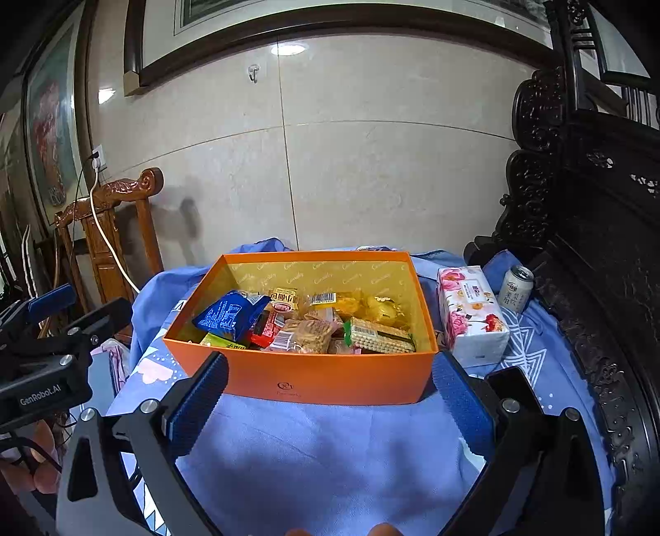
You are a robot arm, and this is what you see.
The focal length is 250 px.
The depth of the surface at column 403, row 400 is 29.8 cm.
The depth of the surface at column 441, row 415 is 28.2 cm.
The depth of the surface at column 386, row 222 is 54.0 cm.
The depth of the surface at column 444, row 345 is 37.6 cm.
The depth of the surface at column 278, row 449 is 26.6 cm.
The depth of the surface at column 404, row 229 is 54.2 cm.
